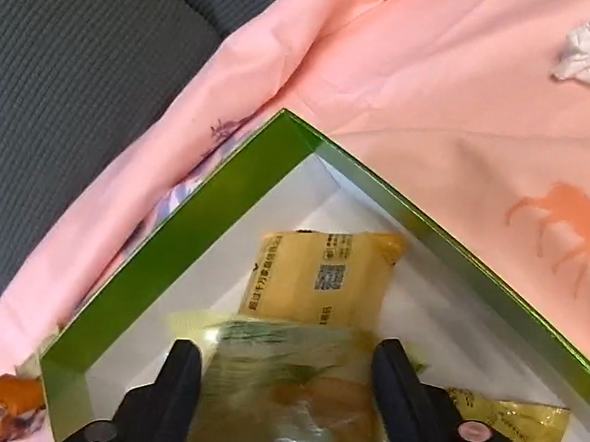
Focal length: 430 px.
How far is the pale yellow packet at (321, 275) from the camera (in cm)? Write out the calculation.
True size ~ 6.7 cm
Opposite edges: (253, 268), (388, 282)
Size in the image = sqrt((388 - 253)**2 + (282 - 268)**2) = 136 px
Distance = focal length * true size / size in the image = 430 * 6.7 / 136 = 21.2 cm
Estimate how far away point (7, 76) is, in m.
0.29
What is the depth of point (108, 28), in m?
0.32
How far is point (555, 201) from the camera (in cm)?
18.2
